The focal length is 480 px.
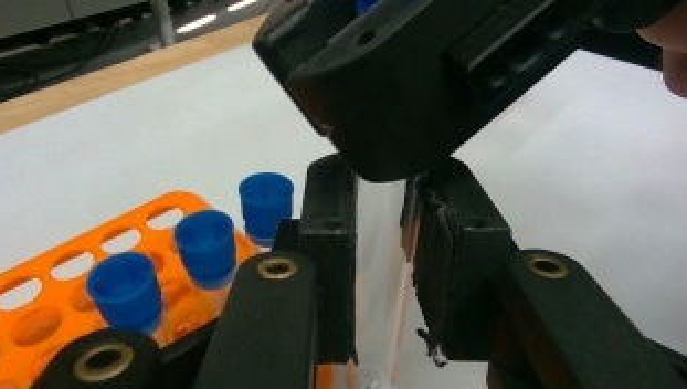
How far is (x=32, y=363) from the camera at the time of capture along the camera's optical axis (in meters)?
0.175

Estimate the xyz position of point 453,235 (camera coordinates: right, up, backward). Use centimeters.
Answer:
(1.7, -0.6, -7.3)

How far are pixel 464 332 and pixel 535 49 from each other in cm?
4.6

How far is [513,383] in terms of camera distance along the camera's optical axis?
7.2 centimetres

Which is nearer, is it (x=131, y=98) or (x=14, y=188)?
(x=14, y=188)

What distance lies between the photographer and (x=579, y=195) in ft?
1.078

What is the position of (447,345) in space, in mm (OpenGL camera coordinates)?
(17, -25, -81)

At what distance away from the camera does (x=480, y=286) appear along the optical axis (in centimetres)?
7.6

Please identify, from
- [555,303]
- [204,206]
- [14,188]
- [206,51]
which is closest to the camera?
[555,303]

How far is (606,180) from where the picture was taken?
34.2cm

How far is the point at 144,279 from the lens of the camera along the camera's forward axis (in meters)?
0.119

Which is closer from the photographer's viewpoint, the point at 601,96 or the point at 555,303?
the point at 555,303

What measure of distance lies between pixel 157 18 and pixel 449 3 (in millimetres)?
1936

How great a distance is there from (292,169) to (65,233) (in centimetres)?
15.1

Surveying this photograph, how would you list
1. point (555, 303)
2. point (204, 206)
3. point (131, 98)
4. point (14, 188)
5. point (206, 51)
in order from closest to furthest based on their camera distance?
point (555, 303) → point (204, 206) → point (14, 188) → point (131, 98) → point (206, 51)

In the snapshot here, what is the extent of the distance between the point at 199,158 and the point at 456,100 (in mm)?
310

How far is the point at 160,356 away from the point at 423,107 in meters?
0.048

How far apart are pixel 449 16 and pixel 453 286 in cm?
4.0

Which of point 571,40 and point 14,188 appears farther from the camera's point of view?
point 14,188

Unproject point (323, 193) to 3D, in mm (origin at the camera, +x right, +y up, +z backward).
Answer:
(-3, 0, -84)

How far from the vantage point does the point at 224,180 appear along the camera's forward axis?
0.335 m

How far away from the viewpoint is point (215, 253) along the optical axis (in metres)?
0.129

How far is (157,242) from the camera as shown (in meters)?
0.222
